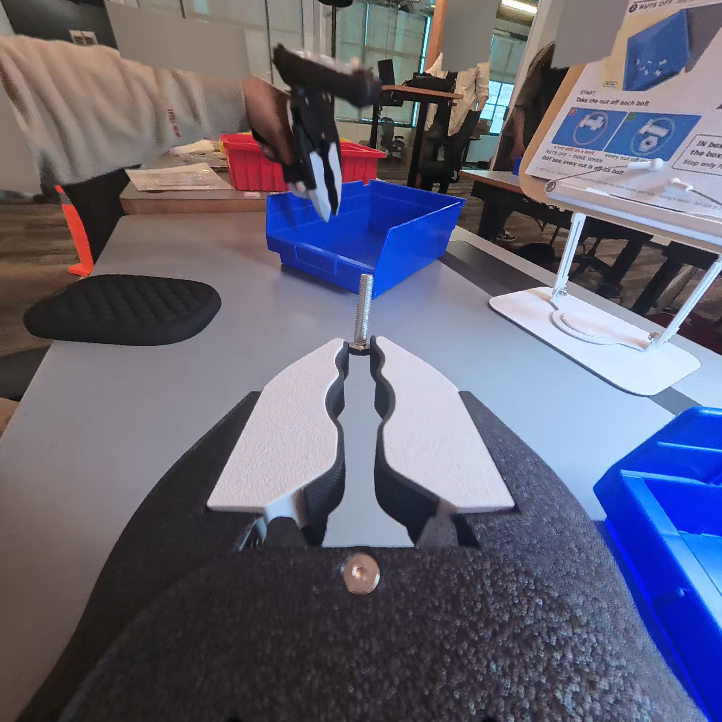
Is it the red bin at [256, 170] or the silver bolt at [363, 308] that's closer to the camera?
The silver bolt.
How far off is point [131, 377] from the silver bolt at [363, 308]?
26.8cm.
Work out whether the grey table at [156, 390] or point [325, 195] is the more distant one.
Point [325, 195].
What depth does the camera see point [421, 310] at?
42.8cm.
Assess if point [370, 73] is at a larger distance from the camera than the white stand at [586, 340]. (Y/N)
N.
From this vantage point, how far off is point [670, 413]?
30.6cm.
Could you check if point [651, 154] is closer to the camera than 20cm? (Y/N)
N.
